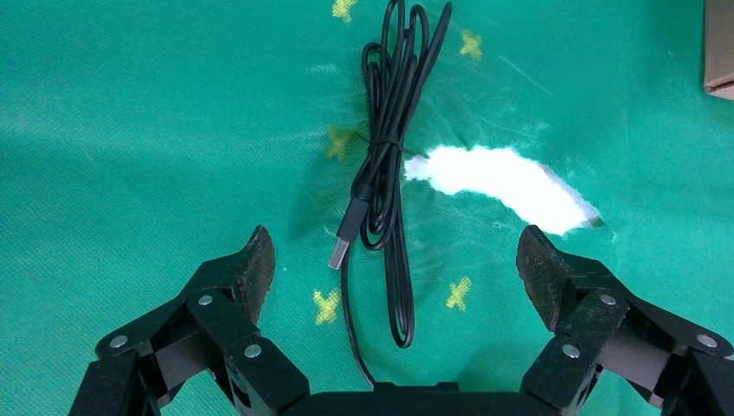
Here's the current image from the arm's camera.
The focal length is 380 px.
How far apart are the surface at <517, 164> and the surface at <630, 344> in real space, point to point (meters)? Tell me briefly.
Roughly 0.113 m.
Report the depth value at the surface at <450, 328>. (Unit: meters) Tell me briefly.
About 0.178 m.
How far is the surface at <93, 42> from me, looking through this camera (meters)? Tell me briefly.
Around 0.156 m.
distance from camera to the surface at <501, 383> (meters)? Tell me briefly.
Approximately 0.181 m.
